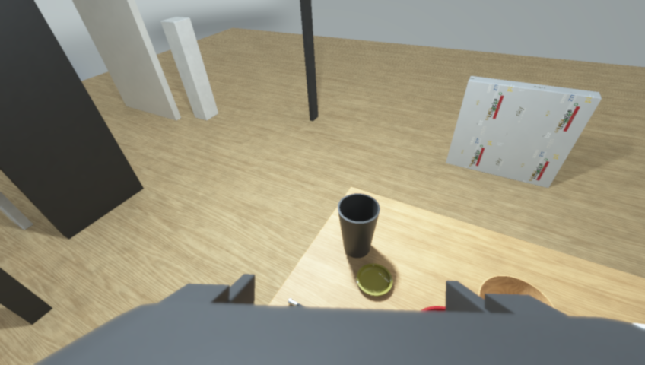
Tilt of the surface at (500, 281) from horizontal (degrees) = 76
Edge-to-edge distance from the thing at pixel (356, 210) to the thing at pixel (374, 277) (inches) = 0.8
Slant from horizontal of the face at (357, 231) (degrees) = 84
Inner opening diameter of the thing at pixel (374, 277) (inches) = 2.0
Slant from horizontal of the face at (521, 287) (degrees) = 75
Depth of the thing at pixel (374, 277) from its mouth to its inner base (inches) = 0.3
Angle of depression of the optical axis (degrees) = 40
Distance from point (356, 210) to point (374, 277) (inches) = 4.4
